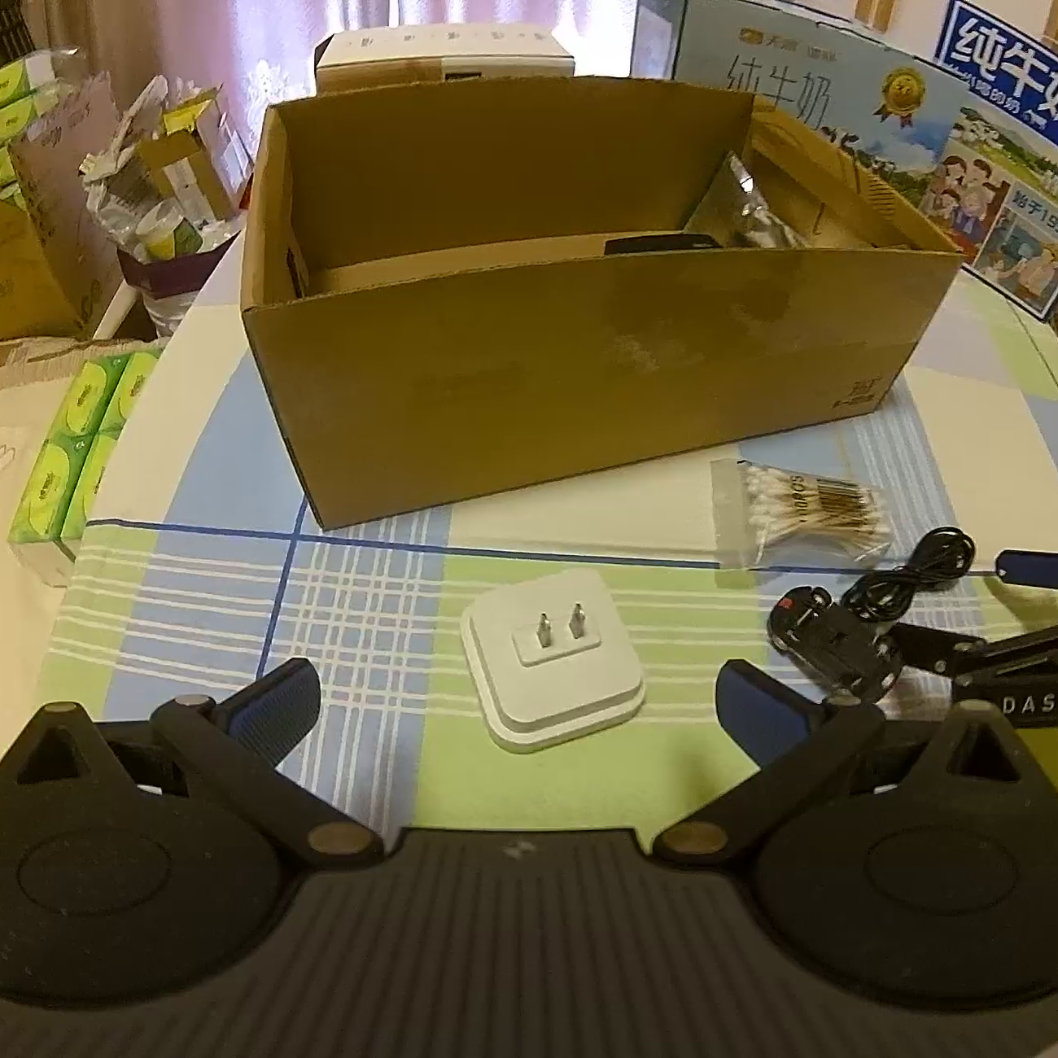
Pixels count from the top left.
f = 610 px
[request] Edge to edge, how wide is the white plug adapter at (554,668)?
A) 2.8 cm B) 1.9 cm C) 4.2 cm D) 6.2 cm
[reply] D
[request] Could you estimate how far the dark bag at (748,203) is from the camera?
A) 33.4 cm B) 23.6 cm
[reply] A
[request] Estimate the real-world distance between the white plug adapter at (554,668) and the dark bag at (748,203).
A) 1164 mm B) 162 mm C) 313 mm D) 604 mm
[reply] C
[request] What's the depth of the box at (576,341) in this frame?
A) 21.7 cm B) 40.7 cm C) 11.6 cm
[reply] A
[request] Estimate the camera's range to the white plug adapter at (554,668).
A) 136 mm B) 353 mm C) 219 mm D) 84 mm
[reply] C
